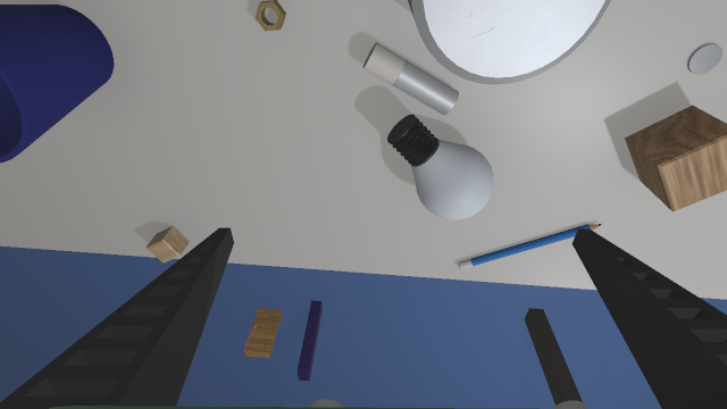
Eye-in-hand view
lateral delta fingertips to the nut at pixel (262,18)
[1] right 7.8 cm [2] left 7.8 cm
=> [2] left 7.8 cm
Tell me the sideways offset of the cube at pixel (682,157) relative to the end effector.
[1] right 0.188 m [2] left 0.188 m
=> [1] right 0.188 m
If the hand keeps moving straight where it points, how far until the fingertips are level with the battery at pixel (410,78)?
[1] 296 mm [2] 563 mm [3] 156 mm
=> [3] 156 mm
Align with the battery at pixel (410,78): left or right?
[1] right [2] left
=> [1] right
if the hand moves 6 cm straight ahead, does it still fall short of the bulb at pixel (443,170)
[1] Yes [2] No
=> [1] Yes
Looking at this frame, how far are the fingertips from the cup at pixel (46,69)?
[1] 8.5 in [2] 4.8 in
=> [1] 8.5 in
